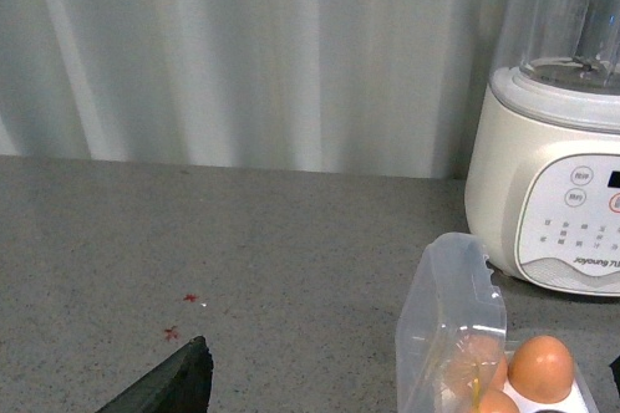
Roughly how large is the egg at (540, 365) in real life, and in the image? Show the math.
True size ≈ 4.3 cm
Edges: (540, 336), (540, 402)
Size in pixels = 402 - 336 = 66 px
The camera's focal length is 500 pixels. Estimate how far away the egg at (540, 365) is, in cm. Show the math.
Depth = focal length * true size / size in pixels = 500 * 4.3 / 66 = 32.6 cm
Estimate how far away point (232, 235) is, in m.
0.544
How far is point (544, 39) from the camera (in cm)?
47.9
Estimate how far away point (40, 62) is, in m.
0.635
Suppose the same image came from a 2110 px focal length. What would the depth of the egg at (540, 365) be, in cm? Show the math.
Depth = focal length * true size / size in pixels = 2110 * 4.3 / 66 = 137.5 cm
